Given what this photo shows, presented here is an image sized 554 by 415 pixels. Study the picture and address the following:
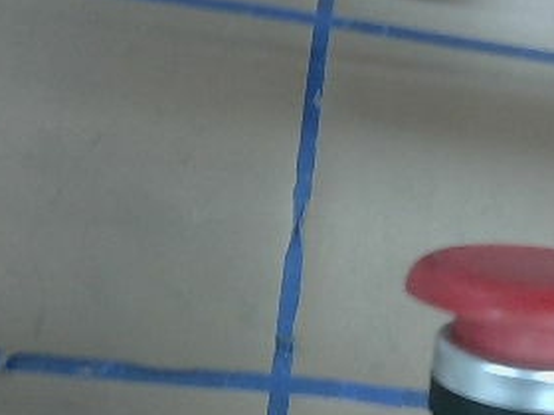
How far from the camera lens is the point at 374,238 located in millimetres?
503

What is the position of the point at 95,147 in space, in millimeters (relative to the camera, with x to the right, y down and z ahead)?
(-96, -32, 523)

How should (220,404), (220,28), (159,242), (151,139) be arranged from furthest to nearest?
(220,28) → (151,139) → (159,242) → (220,404)

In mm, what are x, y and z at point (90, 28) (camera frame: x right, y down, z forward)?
(-106, -103, 565)

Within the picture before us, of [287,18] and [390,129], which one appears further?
[287,18]

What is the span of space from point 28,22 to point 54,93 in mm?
53

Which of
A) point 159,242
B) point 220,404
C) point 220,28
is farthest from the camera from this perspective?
point 220,28

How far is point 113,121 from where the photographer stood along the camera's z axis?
53.2 centimetres

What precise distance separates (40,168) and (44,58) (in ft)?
0.24

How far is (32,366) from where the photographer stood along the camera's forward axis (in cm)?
45.7

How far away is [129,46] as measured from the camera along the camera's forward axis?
1.836 feet

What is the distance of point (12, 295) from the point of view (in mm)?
476

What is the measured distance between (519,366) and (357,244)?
37.8 cm

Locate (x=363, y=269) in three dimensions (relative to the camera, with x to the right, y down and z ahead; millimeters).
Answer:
(46, 33, 493)

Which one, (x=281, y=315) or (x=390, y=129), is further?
(x=390, y=129)

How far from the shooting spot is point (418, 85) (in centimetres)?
55.9

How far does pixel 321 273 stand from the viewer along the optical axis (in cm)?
49.0

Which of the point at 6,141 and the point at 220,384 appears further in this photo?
the point at 6,141

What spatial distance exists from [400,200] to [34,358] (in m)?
0.21

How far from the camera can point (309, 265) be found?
1.615 feet

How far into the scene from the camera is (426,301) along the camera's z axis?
0.13m

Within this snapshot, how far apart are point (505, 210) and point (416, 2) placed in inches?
6.24

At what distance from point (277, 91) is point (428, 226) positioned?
121 mm
